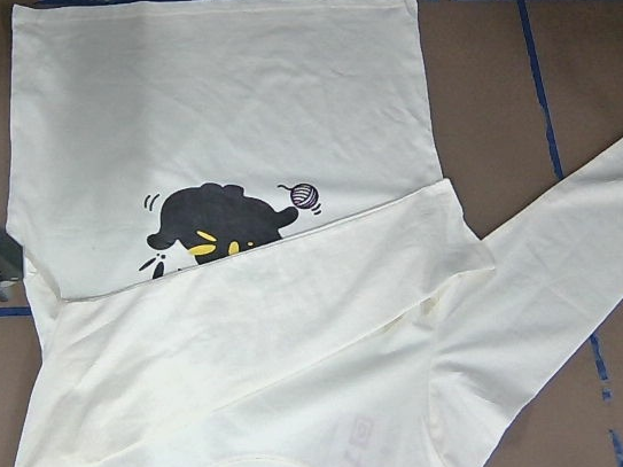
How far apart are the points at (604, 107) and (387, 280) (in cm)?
36.6
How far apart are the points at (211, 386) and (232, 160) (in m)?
0.258
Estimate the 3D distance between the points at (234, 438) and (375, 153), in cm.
35.9
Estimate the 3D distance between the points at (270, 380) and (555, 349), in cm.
29.9
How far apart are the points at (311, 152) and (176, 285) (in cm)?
22.1
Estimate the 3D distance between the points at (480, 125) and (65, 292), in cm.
51.1
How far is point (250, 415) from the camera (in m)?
0.780
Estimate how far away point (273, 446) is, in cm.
77.2
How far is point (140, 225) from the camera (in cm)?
85.8
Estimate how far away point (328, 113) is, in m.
0.934
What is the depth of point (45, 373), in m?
0.781
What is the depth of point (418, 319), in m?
0.819
